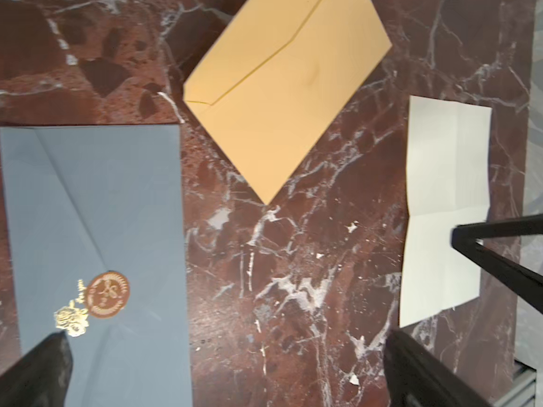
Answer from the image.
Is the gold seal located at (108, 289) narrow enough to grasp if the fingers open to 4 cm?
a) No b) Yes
b) Yes
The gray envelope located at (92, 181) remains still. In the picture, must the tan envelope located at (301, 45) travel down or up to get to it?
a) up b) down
b) down
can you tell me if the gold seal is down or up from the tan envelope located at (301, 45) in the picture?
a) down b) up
a) down
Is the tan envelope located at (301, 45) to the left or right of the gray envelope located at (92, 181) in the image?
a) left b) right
b) right
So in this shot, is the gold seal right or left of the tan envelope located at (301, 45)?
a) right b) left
b) left
